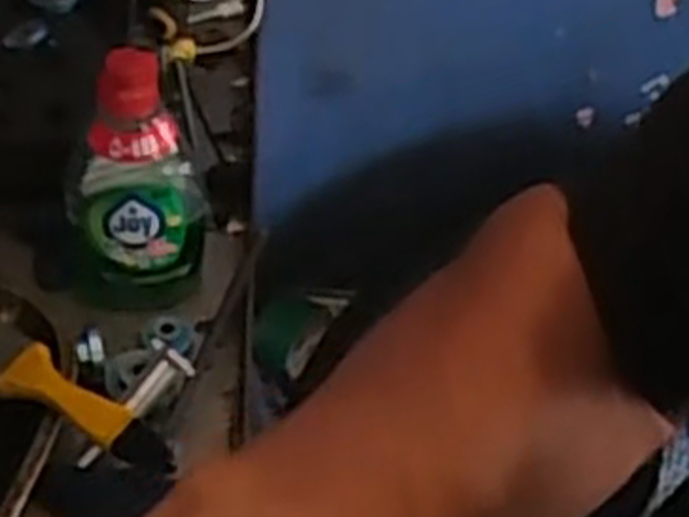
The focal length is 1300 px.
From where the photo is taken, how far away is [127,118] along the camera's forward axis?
63.8 cm

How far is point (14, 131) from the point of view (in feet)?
2.489

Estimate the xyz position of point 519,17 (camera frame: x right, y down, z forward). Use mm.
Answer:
(152, -214, 1181)

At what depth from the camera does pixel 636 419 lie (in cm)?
42.8

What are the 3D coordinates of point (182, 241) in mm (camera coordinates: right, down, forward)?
(-89, -9, 708)

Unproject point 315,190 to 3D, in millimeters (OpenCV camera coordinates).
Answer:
(-31, -68, 1305)

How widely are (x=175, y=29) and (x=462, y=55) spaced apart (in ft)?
1.332

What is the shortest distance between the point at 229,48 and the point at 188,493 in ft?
2.062

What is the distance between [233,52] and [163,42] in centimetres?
6.2

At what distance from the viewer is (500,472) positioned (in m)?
0.365

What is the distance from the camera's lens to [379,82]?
3.962ft

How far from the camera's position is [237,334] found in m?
0.720

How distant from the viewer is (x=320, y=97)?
121.2cm

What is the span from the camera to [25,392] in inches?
25.60

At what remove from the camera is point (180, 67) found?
0.868m
